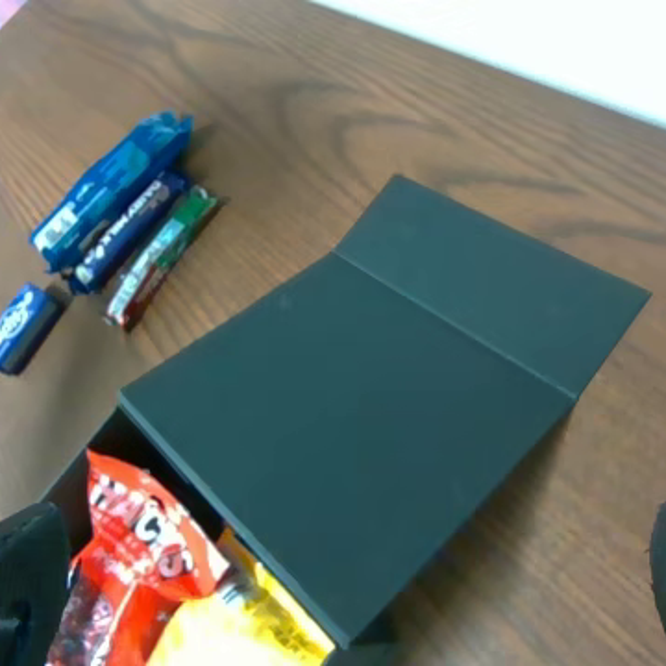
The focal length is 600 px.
[request] Moving your eyes upward from the bottom of the picture, which do you hit first: the dark lid at <346, 415> or the packet at <148, 565>?
[reply] The packet.
[request] Suppose the dark lid at <346, 415> and the packet at <148, 565> switched positions. On which side of the packet at <148, 565> would the dark lid at <346, 415> then be, right or left?
[reply] Left.
[request] If the gripper's shell got scuffed by the packet at <148, 565>, which side, right or left in the camera's view, would the scuff least likely be on?
[reply] Right.
